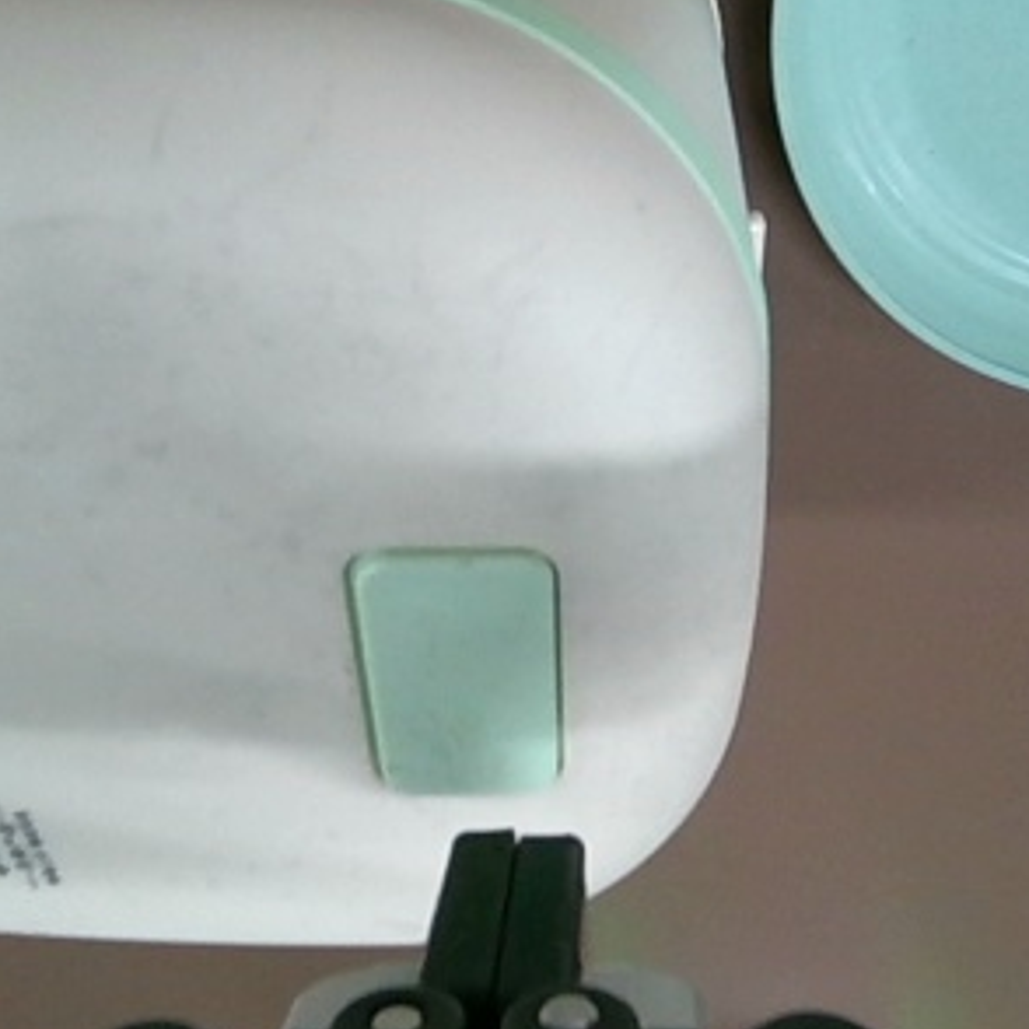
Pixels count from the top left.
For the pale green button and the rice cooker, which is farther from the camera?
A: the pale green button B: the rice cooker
A
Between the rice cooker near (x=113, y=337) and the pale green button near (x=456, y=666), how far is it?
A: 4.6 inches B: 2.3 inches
B
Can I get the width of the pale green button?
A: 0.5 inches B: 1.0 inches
B
